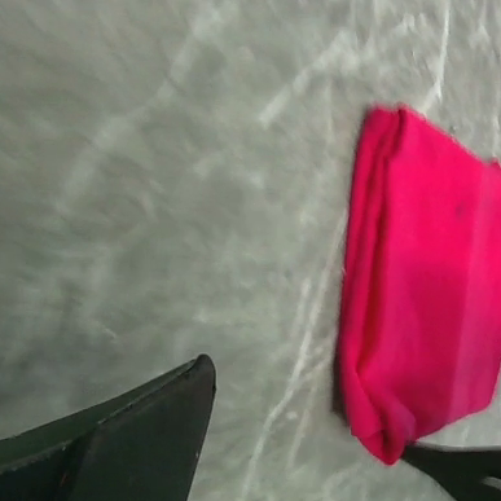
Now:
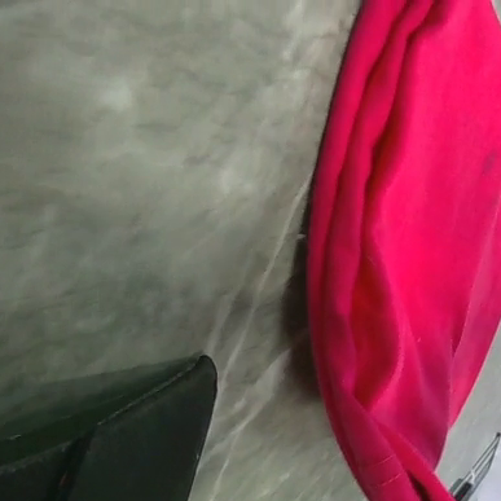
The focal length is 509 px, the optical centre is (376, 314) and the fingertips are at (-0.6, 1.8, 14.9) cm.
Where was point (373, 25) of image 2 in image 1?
[364, 156]
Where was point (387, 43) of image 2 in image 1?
[373, 165]
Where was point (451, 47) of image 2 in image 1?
[411, 158]
